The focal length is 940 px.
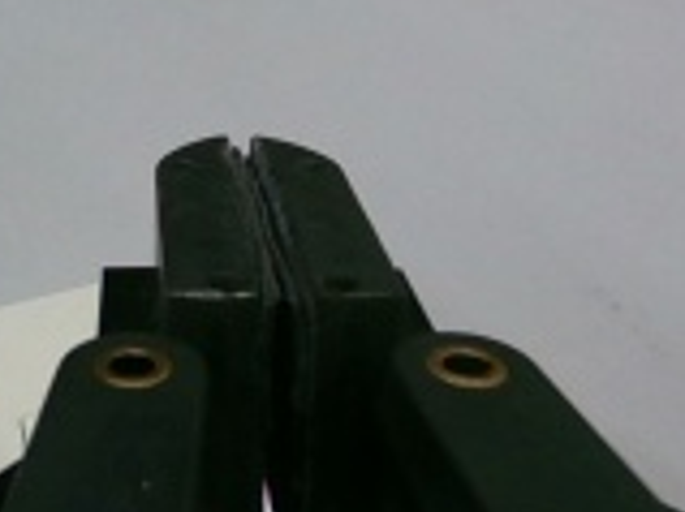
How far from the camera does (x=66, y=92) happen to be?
1.047 feet

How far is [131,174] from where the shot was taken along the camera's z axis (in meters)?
0.294

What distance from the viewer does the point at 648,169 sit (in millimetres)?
315

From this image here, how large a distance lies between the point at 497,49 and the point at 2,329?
8.34 inches

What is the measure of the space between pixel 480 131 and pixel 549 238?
4.9cm

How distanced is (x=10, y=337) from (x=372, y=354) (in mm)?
167

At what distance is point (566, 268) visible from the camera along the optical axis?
28.3cm

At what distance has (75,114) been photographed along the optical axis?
0.312 m

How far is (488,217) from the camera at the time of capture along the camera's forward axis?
295 millimetres

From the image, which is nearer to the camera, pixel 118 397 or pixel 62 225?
pixel 118 397

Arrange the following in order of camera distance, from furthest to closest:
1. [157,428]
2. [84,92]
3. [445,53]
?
[445,53]
[84,92]
[157,428]

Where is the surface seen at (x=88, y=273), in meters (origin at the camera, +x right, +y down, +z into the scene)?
(-0.074, 0.005, 0.266)

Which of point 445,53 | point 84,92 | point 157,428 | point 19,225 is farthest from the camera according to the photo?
point 445,53

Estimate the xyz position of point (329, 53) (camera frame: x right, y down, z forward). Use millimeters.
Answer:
(-5, -74, 344)

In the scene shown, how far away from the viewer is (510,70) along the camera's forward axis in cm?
34.4

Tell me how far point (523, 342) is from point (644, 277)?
0.145 ft

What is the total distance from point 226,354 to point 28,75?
0.911 ft

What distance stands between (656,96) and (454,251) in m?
0.106

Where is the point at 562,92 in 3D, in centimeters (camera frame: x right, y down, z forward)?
(7.3, -5.7, 33.7)

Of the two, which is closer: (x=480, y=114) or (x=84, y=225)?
(x=84, y=225)

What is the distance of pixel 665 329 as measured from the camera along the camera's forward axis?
0.272 m

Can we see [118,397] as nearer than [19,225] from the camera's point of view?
Yes

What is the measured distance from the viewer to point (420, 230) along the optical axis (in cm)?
28.9
